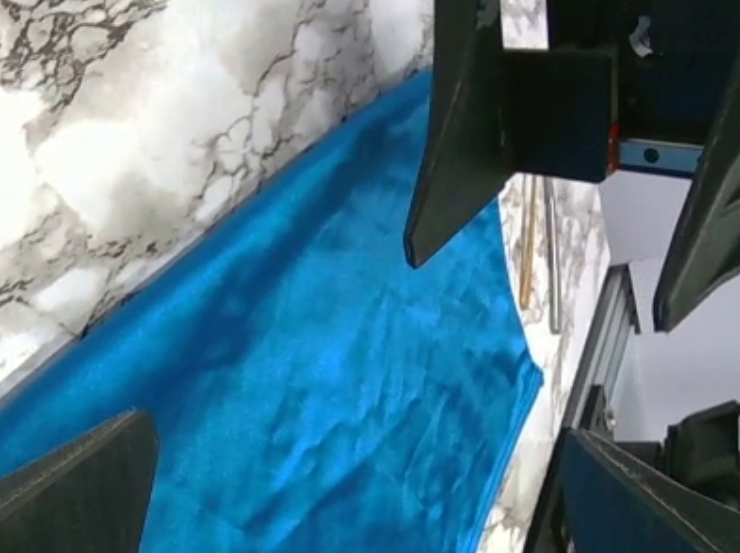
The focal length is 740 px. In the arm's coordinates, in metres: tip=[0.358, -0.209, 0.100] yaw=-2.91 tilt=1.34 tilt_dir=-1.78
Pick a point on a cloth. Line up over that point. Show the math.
Cloth: pixel (336, 394)
Going straight down, the gripper lands at: (79, 459)
Gap right in the image ≈ 0.121 m
Gap up in the image ≈ 0.032 m
Image right, in the arm's axes = (cos(yaw), sin(yaw)) = (cos(-2.91), sin(-2.91)) = (-0.973, -0.230)
Image up, in the arm's axes = (-sin(yaw), cos(yaw)) = (0.230, -0.973)
Move = gap right × image right + gap up × image up = 0.121 × (-0.973, -0.230) + 0.032 × (0.230, -0.973) = (-0.110, -0.059) m
Goal = tip + move = (0.358, -0.209) + (-0.110, -0.059) = (0.248, -0.268) m
Length of the move = √((-0.110)² + (-0.059)²) = 0.125 m
Lined up to begin with (within 0.02 m)? 0.125 ≥ 0.02, so no
